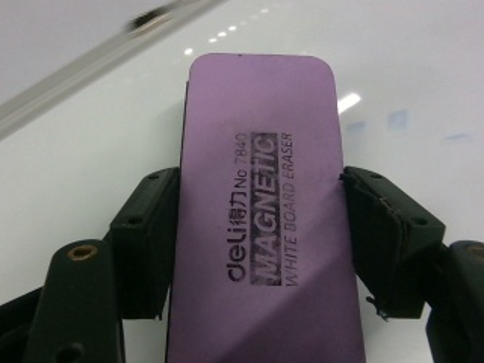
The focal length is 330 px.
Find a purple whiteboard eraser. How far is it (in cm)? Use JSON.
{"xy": [263, 301], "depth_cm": 7.8}
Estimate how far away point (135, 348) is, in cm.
11.7
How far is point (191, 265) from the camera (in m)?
0.08
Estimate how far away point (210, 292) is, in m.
0.08
